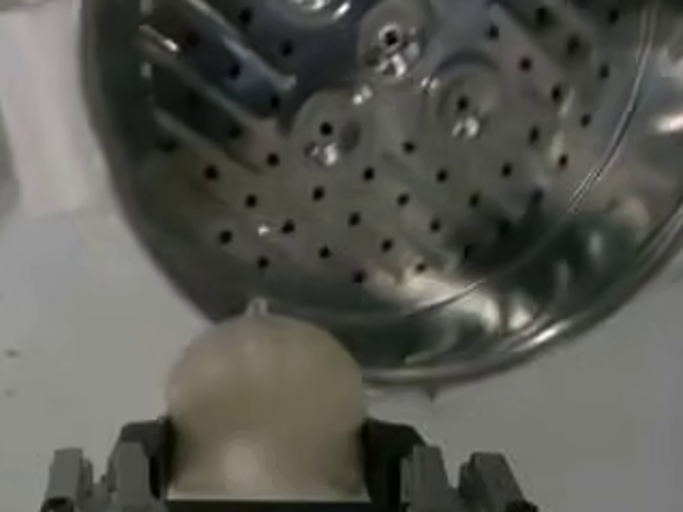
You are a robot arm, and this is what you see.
Of the two, the spot at pixel <562, 148> and the spot at pixel <195, 399>, which is closest to the camera?
=> spot at pixel <195, 399>
Of the two, the spot at pixel <330, 303> and the spot at pixel <493, 401>, which is closest to the camera?
=> spot at pixel <330, 303>
Estimate the distance from the camera to the spot at pixel <200, 206>. Measure in mm. Digits only.
=> 338
I want to know how far the spot at pixel <660, 58> is from the camera. Measure in mm. Digits only.
=> 363
The spot at pixel <320, 311> — depth (mm)? Digits only.
=> 364
Quick check: how far is the spot at pixel <320, 311> from the spot at pixel <562, 148> (mm)? Digits only.
=> 150
Tell me the distance between the spot at pixel <330, 303> and the spot at pixel <195, 399>. Measure in mm. Digits only.
=> 158
